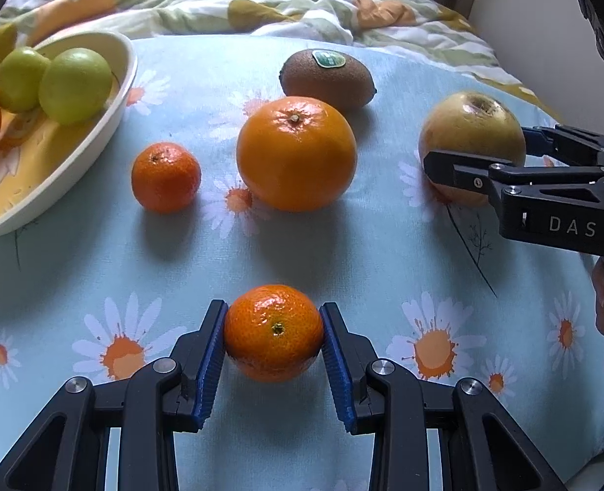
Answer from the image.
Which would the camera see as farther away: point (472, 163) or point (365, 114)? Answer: Point (365, 114).
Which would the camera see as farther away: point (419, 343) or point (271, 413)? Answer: Point (419, 343).
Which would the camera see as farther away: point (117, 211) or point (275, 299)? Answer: Point (117, 211).
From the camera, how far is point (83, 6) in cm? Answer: 42.1 cm.
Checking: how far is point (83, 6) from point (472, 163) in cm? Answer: 88.5 cm.
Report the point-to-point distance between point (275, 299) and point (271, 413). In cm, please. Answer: 5.8 cm.
